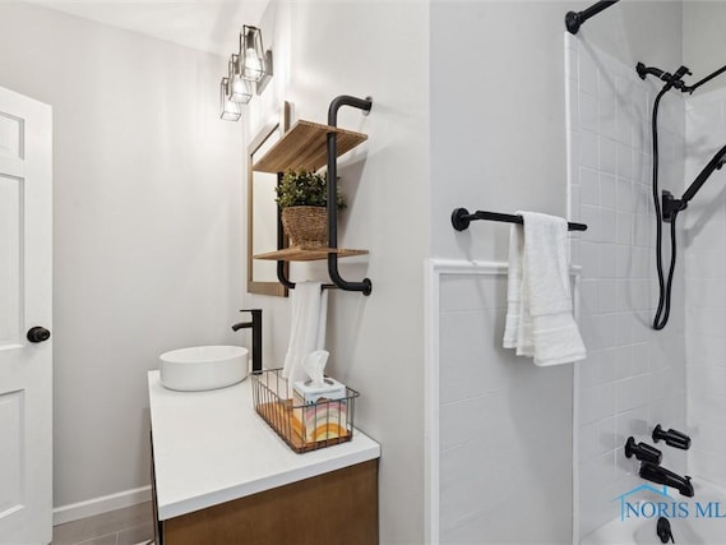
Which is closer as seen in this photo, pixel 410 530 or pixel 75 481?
pixel 410 530

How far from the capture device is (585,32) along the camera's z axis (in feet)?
4.07

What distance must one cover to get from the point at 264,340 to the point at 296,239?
99cm

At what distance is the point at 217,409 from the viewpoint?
1322mm

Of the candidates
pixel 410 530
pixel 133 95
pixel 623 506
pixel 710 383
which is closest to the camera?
pixel 410 530

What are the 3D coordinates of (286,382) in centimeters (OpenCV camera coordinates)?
(-25, 36, 128)

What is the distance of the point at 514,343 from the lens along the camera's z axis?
959mm

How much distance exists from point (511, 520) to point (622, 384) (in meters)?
0.65

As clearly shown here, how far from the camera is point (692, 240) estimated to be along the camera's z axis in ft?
5.41

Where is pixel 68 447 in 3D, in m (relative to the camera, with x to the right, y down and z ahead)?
(-1.43, 0.85, 1.86)

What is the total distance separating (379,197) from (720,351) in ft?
4.94

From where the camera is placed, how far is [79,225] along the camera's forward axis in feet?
6.25

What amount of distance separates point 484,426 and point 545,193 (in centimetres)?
65

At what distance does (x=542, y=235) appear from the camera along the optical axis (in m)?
0.97

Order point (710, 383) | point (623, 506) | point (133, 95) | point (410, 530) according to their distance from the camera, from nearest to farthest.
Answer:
point (410, 530) → point (623, 506) → point (710, 383) → point (133, 95)

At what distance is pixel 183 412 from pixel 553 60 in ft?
5.15

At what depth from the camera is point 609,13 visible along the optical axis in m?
1.34

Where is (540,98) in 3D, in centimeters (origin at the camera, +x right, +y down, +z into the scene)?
(49, -48, 112)

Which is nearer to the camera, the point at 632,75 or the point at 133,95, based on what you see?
the point at 632,75

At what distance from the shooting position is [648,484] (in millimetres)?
1434

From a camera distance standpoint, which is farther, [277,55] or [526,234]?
[277,55]

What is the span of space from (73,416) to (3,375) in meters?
0.45

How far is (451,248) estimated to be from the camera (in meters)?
0.91
